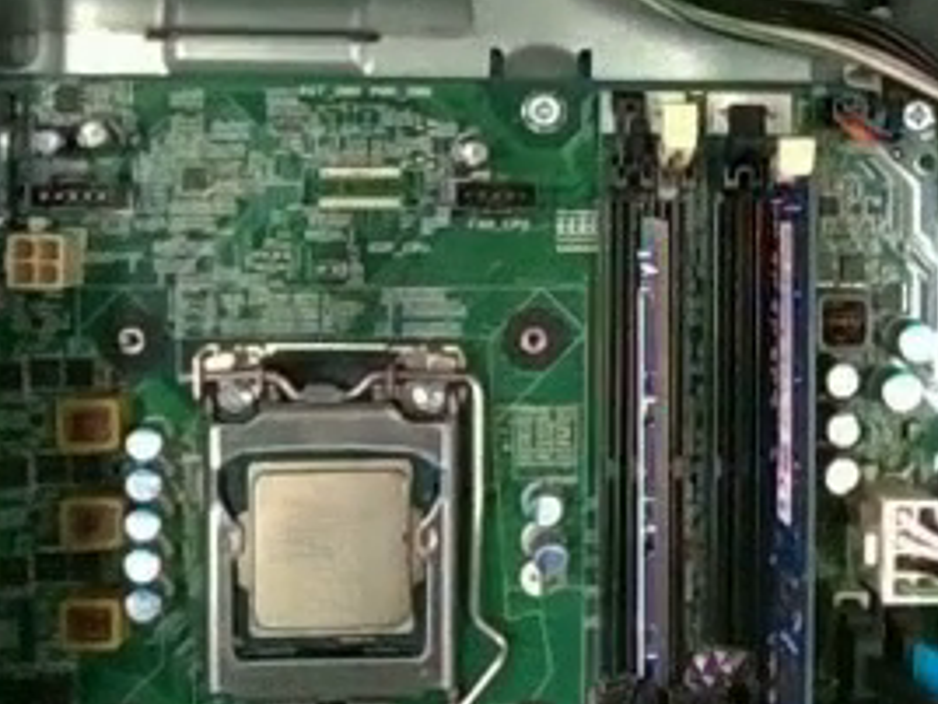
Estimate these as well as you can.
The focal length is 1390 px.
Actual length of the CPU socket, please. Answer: 65 mm
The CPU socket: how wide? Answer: 45 mm
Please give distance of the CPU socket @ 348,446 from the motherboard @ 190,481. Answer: 30 mm
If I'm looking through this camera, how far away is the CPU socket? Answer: 256 mm
